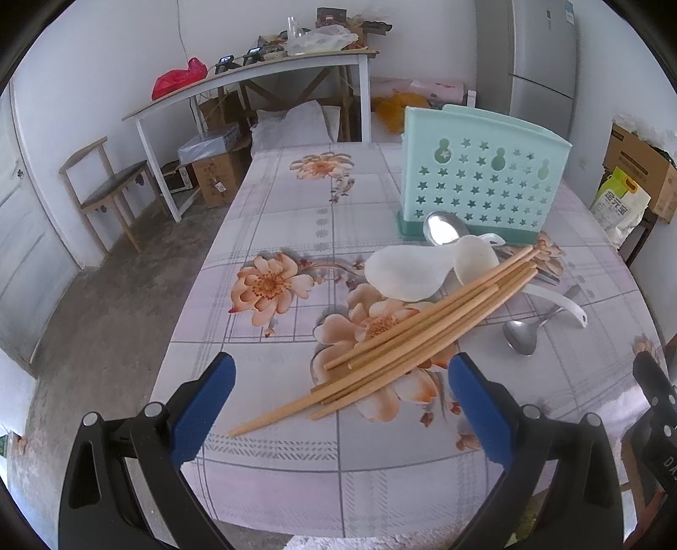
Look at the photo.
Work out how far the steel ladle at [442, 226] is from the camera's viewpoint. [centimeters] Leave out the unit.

23.6

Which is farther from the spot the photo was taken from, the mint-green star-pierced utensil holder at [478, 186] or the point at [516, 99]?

point at [516, 99]

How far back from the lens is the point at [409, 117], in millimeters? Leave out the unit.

180

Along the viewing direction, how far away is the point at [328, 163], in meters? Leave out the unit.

0.425

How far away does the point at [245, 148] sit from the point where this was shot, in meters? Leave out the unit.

1.211

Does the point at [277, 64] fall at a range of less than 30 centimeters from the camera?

nope

